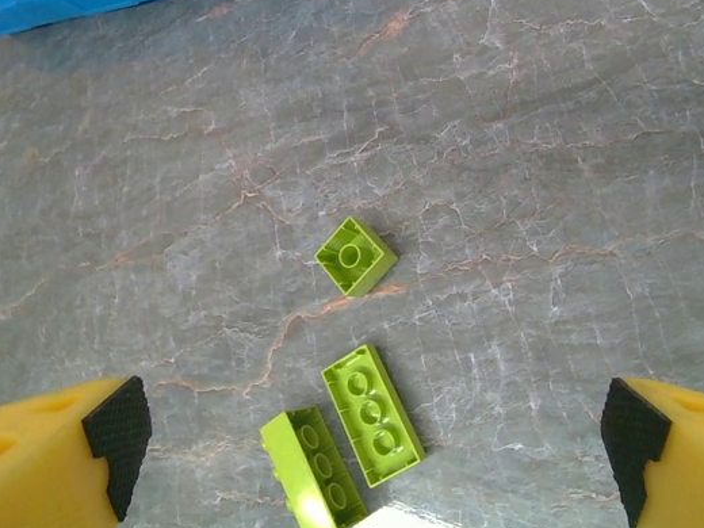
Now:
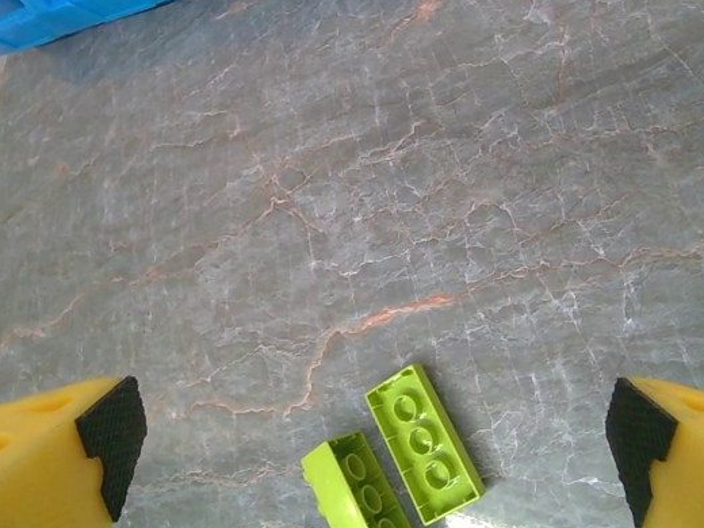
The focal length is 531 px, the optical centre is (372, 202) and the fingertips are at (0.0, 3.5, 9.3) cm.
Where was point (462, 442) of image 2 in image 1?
[407, 414]
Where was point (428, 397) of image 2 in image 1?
[379, 374]
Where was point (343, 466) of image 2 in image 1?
[299, 435]
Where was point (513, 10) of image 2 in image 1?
[471, 33]
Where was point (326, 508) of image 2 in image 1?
[282, 472]
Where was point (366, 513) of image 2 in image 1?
[318, 477]
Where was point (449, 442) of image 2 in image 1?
[396, 414]
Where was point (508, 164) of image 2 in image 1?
[459, 169]
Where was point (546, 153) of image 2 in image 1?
[492, 161]
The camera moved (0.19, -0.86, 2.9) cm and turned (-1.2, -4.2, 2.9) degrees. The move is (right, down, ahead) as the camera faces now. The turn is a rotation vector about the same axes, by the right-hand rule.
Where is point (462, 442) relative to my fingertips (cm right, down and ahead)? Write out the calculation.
In image 1: (407, 414)
Lens distortion: small
With the camera's turn undone = (407, 414) rotated by (1.2, 4.2, -2.9) degrees = (456, 400)
Shift in y = 400 - 442 = -42 px
Pixels from centre = 400 - 202 = 198 px
Depth = (focal length * move down - pixels from centre * move ahead) / shift = (531 * (-0.86) - 198 * 2.9) / (-42) = (-456.66 - 574.2) / (-42) = -1030.86 / (-42) = 24.5 cm
Right of the camera = (x - centre x) * depth / focal length = (462 - 372) * 24.5 / 531 = 4.2 cm
Down from the camera = (y - centre y) * depth / focal length = (442 - 202) * 24.5 / 531 = 11.1 cm
From the fingertips = (right, down, depth) - fingertips = (4.2, 11.1, 24.5) - (0.0, 3.5, 9.3) = (4.2, 7.6, 15.2) cm
Would closing now pinch that exact spot? no
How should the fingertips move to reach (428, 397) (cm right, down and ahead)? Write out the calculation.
In image 1: (379, 374)
Lens distortion: small
With the camera's turn undone = (379, 374) rotated by (1.2, 4.2, -2.9) degrees = (426, 361)
Shift in y = 361 - 397 = -36 px
Pixels from centre = 361 - 202 = 159 px
Depth = (focal length * move down - pixels from centre * move ahead) / shift = (531 * (-0.86) - 159 * 2.9) / (-36) = (-456.66 - 461.1) / (-36) = -917.76 / (-36) = 25.5 cm
Right of the camera = (x - centre x) * depth / focal length = (428 - 372) * 25.5 / 531 = 2.7 cm
Down from the camera = (y - centre y) * depth / focal length = (397 - 202) * 25.5 / 531 = 9.4 cm
From the fingertips = (right, down, depth) - fingertips = (2.7, 9.4, 25.5) - (0.0, 3.5, 9.3) = (2.7, 5.9, 16.2) cm
Would closing now pinch that exact spot? no
